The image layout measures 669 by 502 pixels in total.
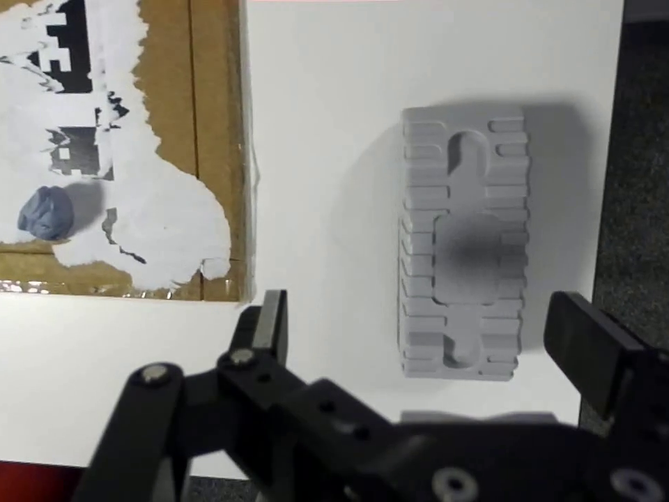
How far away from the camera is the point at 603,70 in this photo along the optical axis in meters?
0.24

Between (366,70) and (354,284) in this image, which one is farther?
(354,284)

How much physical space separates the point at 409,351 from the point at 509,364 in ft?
0.15

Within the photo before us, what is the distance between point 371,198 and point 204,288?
0.369 ft

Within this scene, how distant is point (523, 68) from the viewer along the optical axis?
0.25m

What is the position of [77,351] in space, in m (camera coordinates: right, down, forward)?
(-0.164, 0.064, 0.302)

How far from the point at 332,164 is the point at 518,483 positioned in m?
0.21

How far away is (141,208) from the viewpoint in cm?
27.7

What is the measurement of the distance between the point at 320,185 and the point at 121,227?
121 mm

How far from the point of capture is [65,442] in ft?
1.04

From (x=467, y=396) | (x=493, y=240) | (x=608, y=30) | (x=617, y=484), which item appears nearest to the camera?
(x=617, y=484)

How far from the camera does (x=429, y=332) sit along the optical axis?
0.739ft

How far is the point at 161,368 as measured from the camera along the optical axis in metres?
0.11

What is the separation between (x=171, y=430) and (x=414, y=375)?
6.61 inches

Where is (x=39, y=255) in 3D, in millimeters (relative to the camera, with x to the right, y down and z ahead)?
(-181, 3, 289)

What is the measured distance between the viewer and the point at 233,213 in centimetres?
27.3

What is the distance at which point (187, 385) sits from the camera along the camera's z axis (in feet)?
0.36

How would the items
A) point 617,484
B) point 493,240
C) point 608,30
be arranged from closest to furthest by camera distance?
point 617,484 → point 493,240 → point 608,30

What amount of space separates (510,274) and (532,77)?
0.360 ft

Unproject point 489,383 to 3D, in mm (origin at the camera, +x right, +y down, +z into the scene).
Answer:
(91, 78, 283)

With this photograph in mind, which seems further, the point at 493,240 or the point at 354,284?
the point at 354,284

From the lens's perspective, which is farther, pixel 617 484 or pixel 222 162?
pixel 222 162

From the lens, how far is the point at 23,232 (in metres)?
0.29
